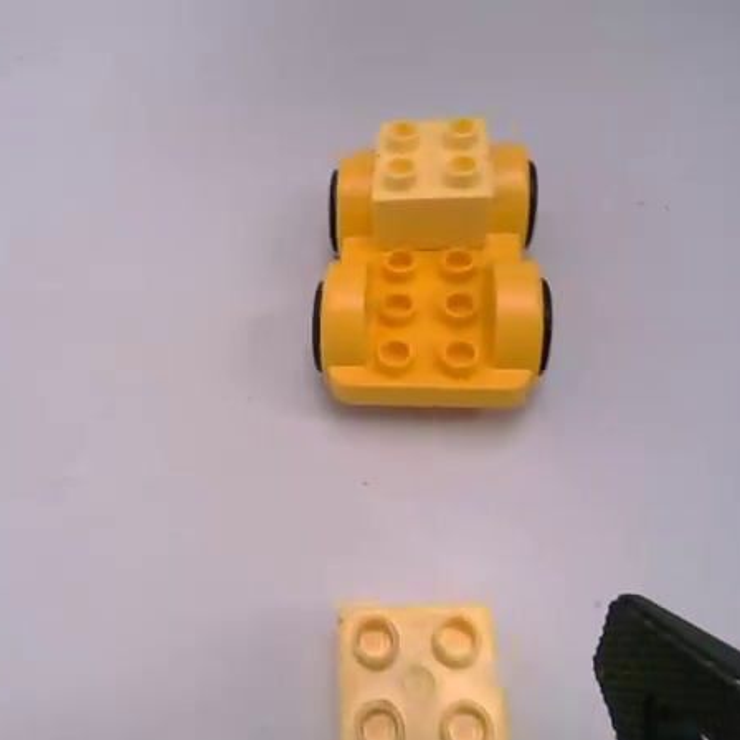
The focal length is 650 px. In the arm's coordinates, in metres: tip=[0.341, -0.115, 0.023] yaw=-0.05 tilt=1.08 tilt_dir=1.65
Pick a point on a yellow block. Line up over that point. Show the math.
Yellow block: pixel (423, 709)
Spot straight below the gripper: (336, 690)
Offset right in the image: about 0.016 m
Offset up in the image: about -0.003 m
Image right, in the arm's axes = (cos(yaw), sin(yaw)) = (cos(-0.05), sin(-0.05)) = (0.999, -0.050)
Image up, in the arm's axes = (-sin(yaw), cos(yaw)) = (0.050, 0.999)
Move = offset right * image right + offset up * image up = 0.016 * (0.999, -0.050) + (-0.003) * (0.050, 0.999) = (0.016, -0.004) m
Target = tip + move = (0.341, -0.115) + (0.016, -0.004) = (0.357, -0.119) m
Distance to move = sqrt(0.016^2 + (-0.004)^2) = 0.016 m
Lined up to begin with (within 0.02 m)? 0.016 < 0.02, so yes
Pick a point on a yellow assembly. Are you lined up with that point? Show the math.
Yellow assembly: pixel (433, 309)
Spot straight below the gripper: (336, 690)
Offset right in the image: about 0.030 m
Offset up in the image: about 0.094 m
Image right, in the arm's axes = (cos(yaw), sin(yaw)) = (cos(-0.05), sin(-0.05)) = (0.999, -0.050)
Image up, in the arm's axes = (-sin(yaw), cos(yaw)) = (0.050, 0.999)
Move = offset right * image right + offset up * image up = 0.030 * (0.999, -0.050) + 0.094 * (0.050, 0.999) = (0.035, 0.092) m
Target = tip + move = (0.341, -0.115) + (0.035, 0.092) = (0.376, -0.023) m
Distance to move = sqrt(0.035^2 + 0.092^2) = 0.098 m
Lined up (within 0.02 m)? 0.098 >= 0.02, so no
